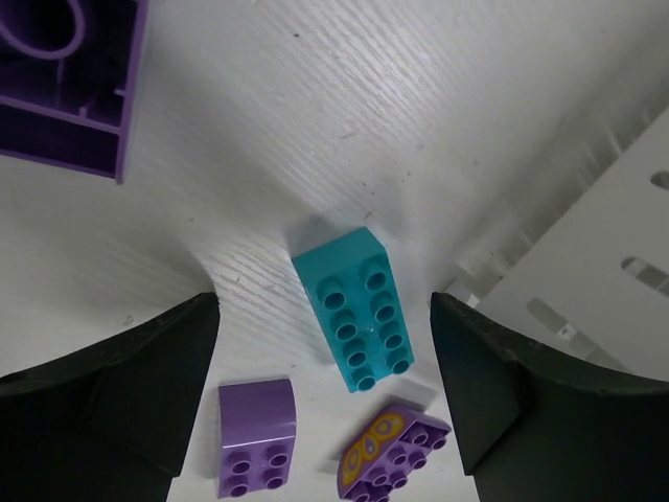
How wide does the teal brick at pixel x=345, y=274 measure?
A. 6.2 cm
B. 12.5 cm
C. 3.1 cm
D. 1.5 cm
C. 3.1 cm
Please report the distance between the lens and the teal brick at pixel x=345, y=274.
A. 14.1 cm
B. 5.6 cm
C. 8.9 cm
A. 14.1 cm
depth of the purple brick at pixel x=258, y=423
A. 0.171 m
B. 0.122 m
A. 0.171 m
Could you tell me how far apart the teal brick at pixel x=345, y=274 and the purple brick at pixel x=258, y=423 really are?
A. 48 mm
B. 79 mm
B. 79 mm
